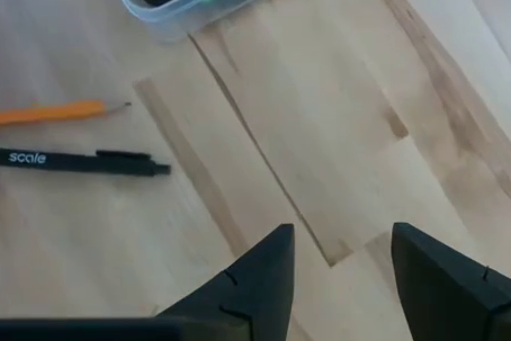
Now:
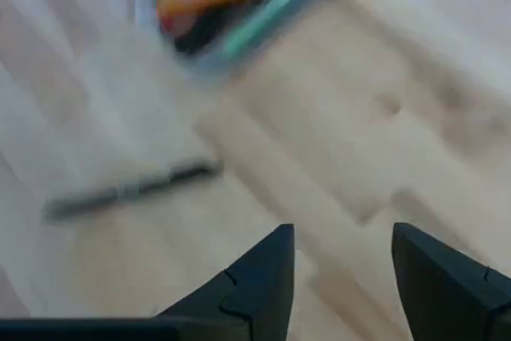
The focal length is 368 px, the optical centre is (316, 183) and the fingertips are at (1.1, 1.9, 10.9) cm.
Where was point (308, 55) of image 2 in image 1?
[310, 30]
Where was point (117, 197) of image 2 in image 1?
[13, 165]
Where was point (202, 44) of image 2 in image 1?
out of view
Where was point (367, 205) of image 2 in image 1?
[336, 248]
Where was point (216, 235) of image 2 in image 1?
[148, 247]
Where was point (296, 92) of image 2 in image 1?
[284, 78]
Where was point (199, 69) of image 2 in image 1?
[161, 11]
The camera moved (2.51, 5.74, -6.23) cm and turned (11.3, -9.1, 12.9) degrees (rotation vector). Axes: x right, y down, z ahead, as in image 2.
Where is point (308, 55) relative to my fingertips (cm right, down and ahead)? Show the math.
Same point in image 1: (310, 30)
Lens distortion: small
Corrected for the turn = (310, 30) rotated by (-11.3, 9.1, -12.9) degrees = (343, 107)
Parallax in y = 107 - 55 = 52 px
Pixels from centre = 107 - 183 = -76 px
Depth = (focal length × move down - pixels from centre × move ahead) / parallax = (368 × 5.74 - (-76) × (-6.23)) / 52 = (2112.32 - 473.48) / 52 = 1638.84 / 52 = 31.5 cm
Right of the camera = (x - centre x) × depth / focal length = (308 - 316) × 31.5 / 368 = -0.7 cm
Down from the camera = (y - centre y) × depth / focal length = (55 - 183) × 31.5 / 368 = -11.0 cm
From the fingertips = (right, down, depth) - fingertips = (-0.7, -11.0, 31.5) - (1.1, 1.9, 10.9) = (-1.8, -12.9, 20.6) cm
Between the fingers? no
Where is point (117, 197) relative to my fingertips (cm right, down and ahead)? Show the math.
Same point in image 1: (13, 165)
Lens distortion: small
Corrected for the turn = (13, 165) rotated by (-11.3, 9.1, -12.9) degrees = (105, 292)
Parallax in y = 292 - 197 = 95 px
Pixels from centre = 292 - 183 = 109 px
Depth = (focal length × move down - pixels from centre × move ahead) / parallax = (368 × 5.74 - 109 × (-6.23)) / 95 = (2112.32 - (-679.07)) / 95 = 2791.39 / 95 = 29.4 cm
Right of the camera ≈ -16.1 cm
Down from the camera ≈ 1.2 cm
From the fingertips = (right, down, depth) - fingertips = (-16.1, 1.2, 29.4) - (1.1, 1.9, 10.9) = (-17.2, -0.7, 18.5) cm
Between the fingers? no
